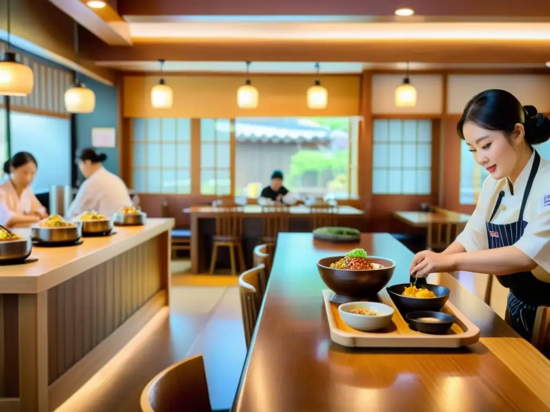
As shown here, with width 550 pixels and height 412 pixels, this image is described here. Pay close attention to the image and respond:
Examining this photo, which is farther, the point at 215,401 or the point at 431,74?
the point at 431,74

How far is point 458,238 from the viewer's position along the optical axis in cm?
201

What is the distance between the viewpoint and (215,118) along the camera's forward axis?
7.71 meters

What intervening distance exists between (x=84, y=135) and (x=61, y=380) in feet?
18.0

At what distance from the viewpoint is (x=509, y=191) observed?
5.82 ft

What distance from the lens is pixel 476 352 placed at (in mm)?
1343

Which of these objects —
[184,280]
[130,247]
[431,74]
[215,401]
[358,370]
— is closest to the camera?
[358,370]

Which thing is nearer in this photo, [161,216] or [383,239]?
[383,239]

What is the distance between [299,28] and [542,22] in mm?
2448

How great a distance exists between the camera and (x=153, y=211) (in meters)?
7.87

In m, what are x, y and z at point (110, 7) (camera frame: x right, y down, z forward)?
(-1.31, -1.59, 4.28)

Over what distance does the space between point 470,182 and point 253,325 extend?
20.7 ft

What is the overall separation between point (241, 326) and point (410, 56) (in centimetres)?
391

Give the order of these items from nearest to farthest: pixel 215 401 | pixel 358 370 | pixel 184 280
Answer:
1. pixel 358 370
2. pixel 215 401
3. pixel 184 280

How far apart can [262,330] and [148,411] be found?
0.60 meters

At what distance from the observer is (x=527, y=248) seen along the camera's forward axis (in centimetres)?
155

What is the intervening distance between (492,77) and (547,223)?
21.0ft

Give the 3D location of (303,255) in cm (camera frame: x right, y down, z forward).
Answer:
(15, 27, 292)

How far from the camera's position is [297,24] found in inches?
229

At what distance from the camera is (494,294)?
2354mm

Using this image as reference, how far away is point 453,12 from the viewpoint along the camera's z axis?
4.54 meters

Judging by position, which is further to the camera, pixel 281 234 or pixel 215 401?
pixel 281 234

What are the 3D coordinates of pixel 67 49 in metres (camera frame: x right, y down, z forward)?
(-2.27, -1.71, 5.86)
